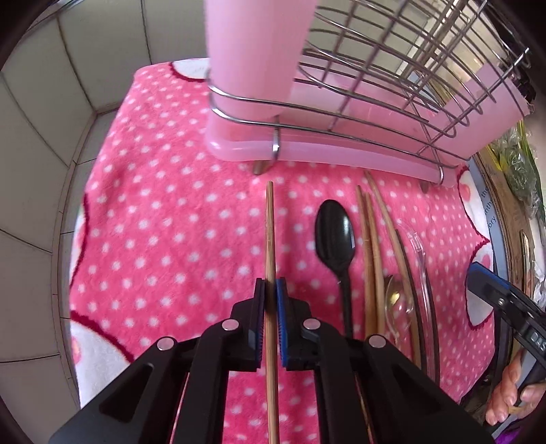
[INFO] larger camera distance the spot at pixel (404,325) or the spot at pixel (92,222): spot at pixel (404,325)
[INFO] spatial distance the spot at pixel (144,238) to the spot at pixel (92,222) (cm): 5.3
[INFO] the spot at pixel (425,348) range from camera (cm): 13.7
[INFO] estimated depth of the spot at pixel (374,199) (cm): 17.5
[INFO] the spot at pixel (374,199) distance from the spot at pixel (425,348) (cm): 15.7
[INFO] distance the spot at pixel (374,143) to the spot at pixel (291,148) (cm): 7.1
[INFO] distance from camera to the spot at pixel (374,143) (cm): 14.3
